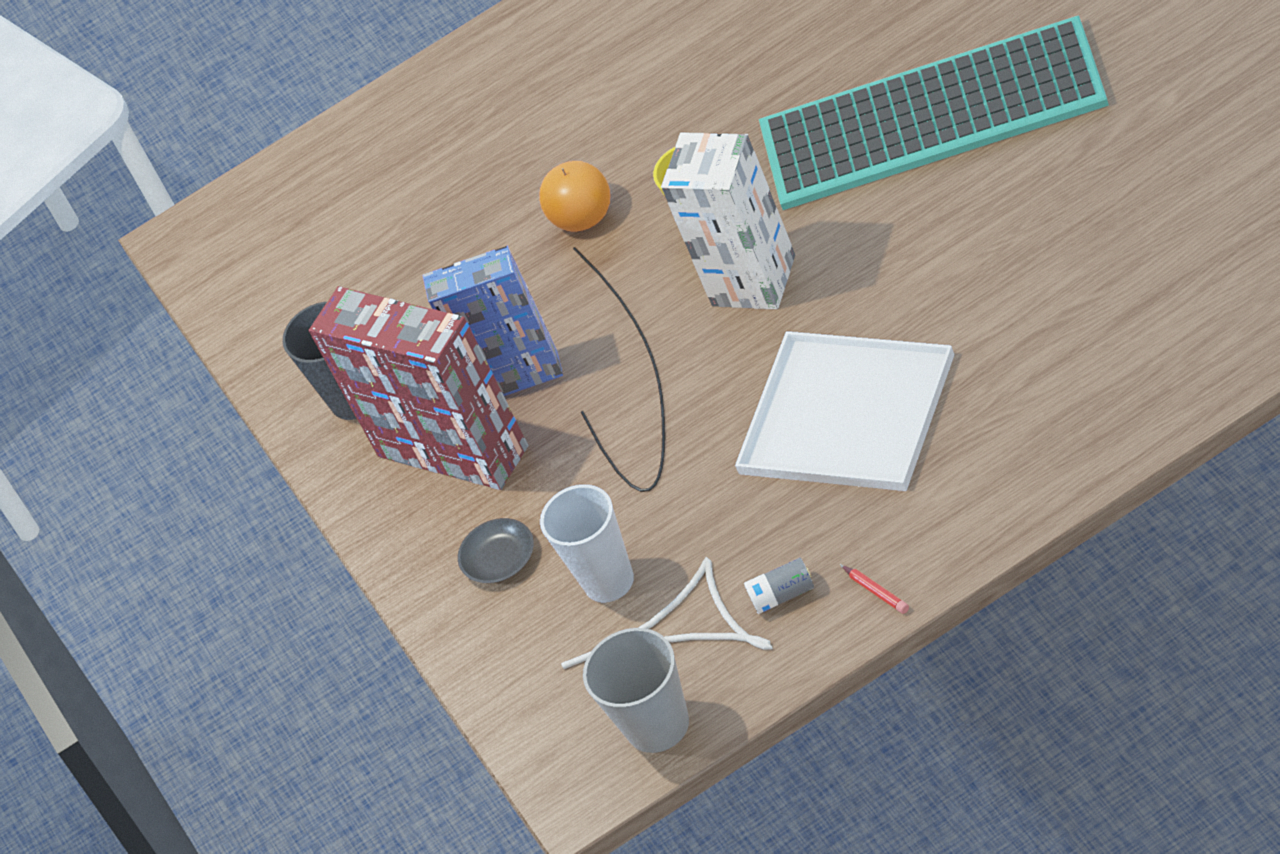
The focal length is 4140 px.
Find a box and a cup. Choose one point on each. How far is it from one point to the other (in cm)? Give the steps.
Box: pixel (728, 220), depth: about 417.9 cm
Cup: pixel (639, 688), depth: about 399.8 cm
Offset across the image: about 46.9 cm
Depth offset = 417.9 - 399.8 = 18.1 cm
Straight-line distance = sqrt(offset across the image^2 + depth offset^2) = sqrt(46.9^2 + 18.1^2) = 50.3 cm
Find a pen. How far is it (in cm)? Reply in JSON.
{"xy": [876, 589], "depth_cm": 400.8}
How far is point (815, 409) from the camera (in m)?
4.179
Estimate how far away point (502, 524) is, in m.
4.193
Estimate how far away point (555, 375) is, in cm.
430.5
